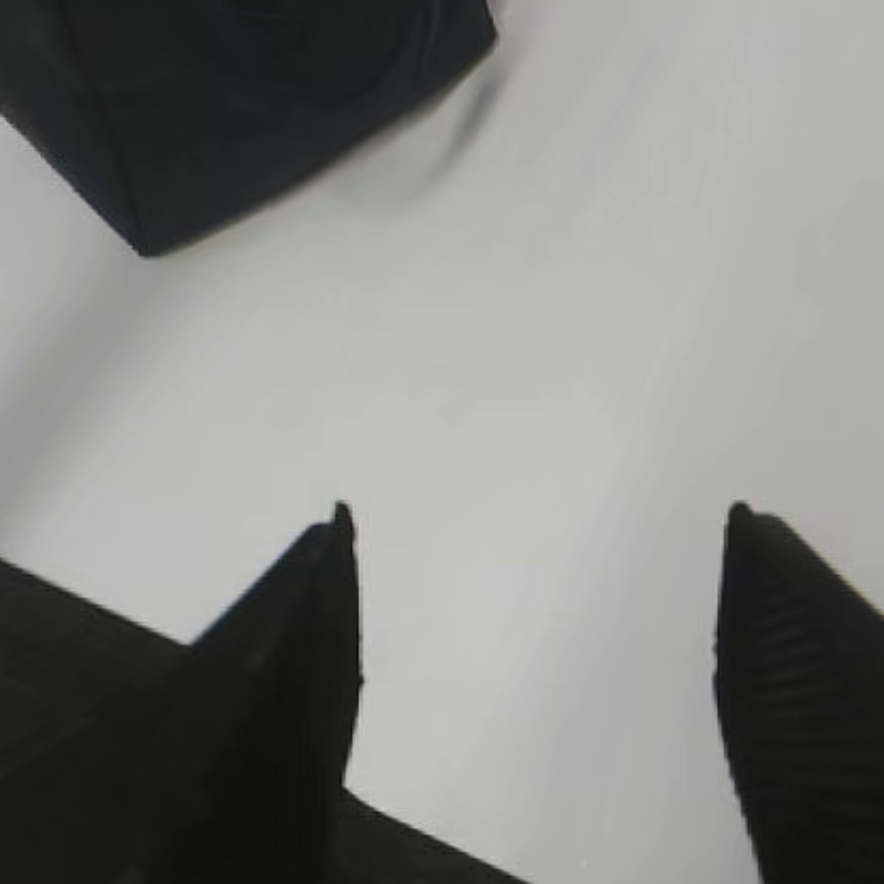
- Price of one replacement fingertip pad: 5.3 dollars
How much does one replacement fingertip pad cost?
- One replacement fingertip pad costs 5.3 dollars.
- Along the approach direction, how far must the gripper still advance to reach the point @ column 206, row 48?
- approx. 345 millimetres
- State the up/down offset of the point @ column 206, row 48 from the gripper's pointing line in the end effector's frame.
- 16 millimetres up
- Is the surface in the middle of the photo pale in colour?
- Yes, the surface in the middle is a pale whitish grey.
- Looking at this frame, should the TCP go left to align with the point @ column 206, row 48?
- yes
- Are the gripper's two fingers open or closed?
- Open
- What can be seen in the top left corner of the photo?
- A dark, angular object
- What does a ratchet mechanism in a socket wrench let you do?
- It lets you keep turning a fastener in one direction without taking the wrench off to reposition it.
